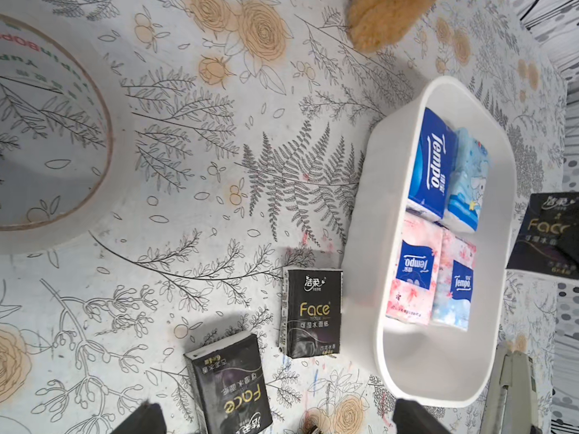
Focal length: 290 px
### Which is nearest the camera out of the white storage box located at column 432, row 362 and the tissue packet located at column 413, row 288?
The tissue packet.

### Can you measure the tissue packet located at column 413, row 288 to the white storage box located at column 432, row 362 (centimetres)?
Approximately 13.4 centimetres.

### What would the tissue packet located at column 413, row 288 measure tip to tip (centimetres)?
Approximately 7.3 centimetres.

